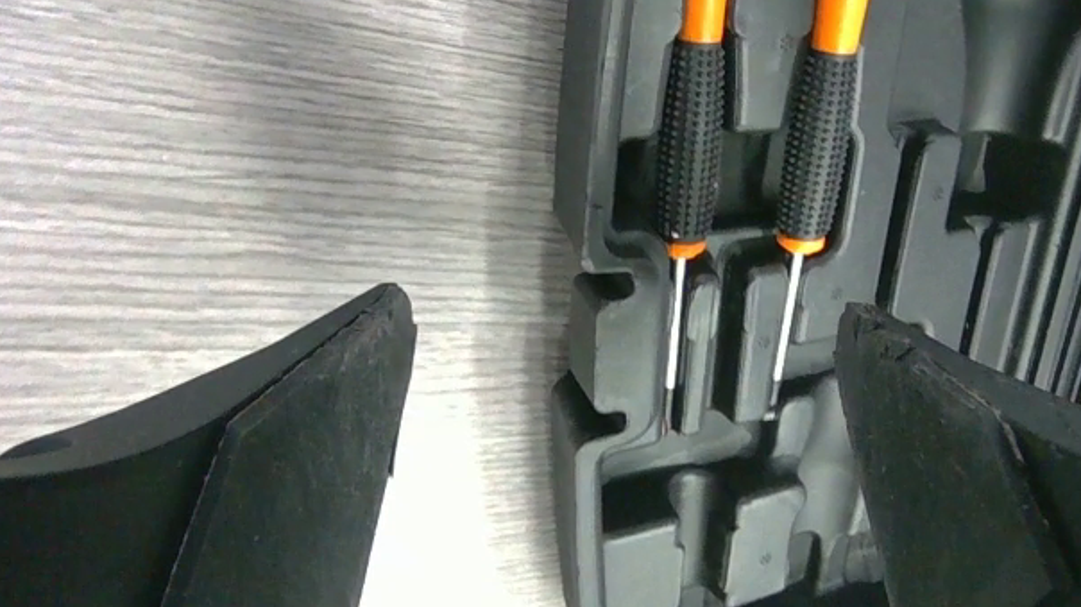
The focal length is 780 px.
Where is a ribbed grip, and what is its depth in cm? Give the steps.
Pixel: (820, 108)
Edges: (802, 240), (829, 54)
Apparent size = sqrt((829 - 802)^2 + (240 - 54)^2) = 188 px
Physical size ≈ 4.2 cm
Distance from the camera = focal length * physical size / apparent size = 780 * 4.2 / 188 = 17.4 cm
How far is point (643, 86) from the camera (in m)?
0.150
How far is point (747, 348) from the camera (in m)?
0.186
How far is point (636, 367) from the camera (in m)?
0.163
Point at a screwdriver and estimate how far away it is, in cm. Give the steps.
Pixel: (679, 149)
Edges: (663, 108), (724, 113)
Apparent size = sqrt((724 - 663)^2 + (113 - 108)^2) = 61 px
Physical size ≈ 1.2 cm
Distance from the camera = focal length * physical size / apparent size = 780 * 1.2 / 61 = 15.3 cm
